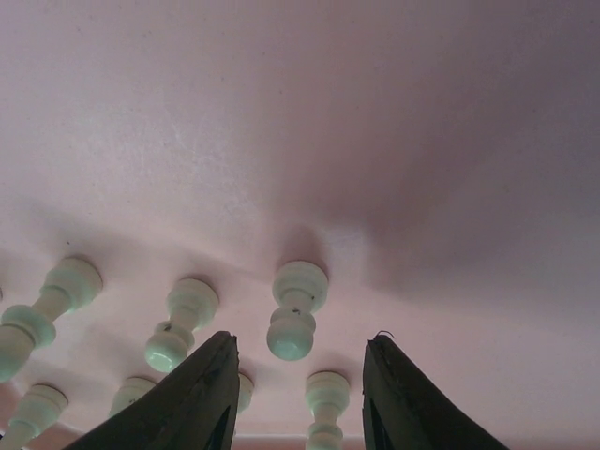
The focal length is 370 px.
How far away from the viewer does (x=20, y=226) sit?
11.4cm

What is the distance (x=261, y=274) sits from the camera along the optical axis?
0.112m

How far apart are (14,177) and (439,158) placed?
0.389ft

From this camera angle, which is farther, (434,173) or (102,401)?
(102,401)

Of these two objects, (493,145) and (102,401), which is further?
(102,401)

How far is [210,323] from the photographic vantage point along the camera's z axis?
125mm

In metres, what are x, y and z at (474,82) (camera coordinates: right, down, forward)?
(0.038, -0.031, 0.080)

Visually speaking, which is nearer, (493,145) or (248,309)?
(493,145)

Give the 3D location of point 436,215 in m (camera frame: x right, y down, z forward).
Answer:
(0.036, -0.002, 0.096)

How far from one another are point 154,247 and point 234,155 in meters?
0.041

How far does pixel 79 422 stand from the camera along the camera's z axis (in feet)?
0.540

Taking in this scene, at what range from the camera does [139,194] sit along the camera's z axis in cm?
10.4

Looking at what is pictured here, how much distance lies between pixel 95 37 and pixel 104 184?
0.125 feet

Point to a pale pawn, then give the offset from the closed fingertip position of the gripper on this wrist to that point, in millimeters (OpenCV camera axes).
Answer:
(296,321), offset (-2, -9, -2)

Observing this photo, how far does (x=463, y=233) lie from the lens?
0.322ft

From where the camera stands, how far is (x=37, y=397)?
0.494ft

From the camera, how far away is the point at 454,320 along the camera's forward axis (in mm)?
112

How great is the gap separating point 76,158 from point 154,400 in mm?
73
